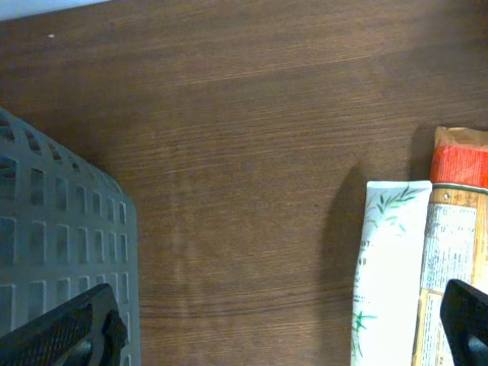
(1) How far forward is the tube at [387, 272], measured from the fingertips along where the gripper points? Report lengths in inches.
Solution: 6.3in.
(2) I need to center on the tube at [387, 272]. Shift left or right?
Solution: From what I can see, right.
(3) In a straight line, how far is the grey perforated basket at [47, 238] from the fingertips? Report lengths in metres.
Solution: It measures 0.192m.
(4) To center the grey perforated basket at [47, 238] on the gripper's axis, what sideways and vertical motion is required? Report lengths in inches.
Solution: The gripper should go 6.0in to the left and 2.1in down.
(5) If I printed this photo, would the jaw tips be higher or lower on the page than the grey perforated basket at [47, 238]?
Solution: In the photo, the jaw tips appear lower than the grey perforated basket at [47, 238].
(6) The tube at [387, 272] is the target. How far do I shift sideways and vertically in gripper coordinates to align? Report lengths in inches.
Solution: The sideways and vertical offset from the gripper's axis to the tube at [387, 272] is 3.8in to the right and 5.1in down.
